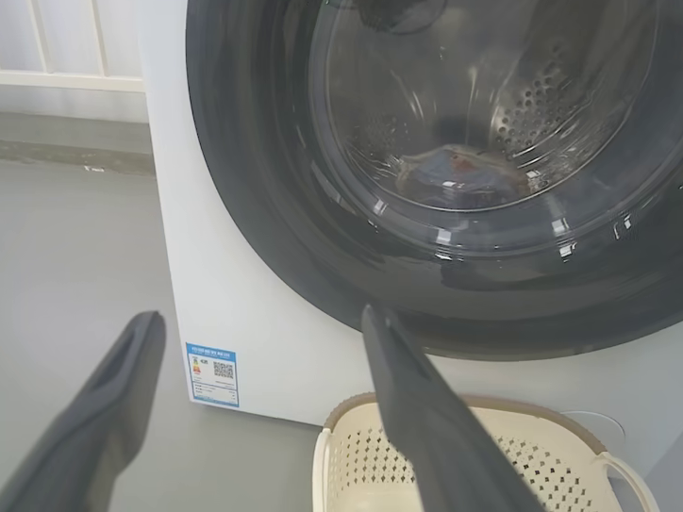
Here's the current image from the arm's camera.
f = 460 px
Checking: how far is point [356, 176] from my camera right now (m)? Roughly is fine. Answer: 0.44m.
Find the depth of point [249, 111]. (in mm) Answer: 386mm.
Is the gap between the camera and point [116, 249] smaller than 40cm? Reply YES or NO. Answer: NO.
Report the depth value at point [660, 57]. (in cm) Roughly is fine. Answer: 36cm.
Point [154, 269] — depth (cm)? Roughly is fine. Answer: 94cm.
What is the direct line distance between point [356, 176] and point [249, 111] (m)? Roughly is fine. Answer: 0.12m.
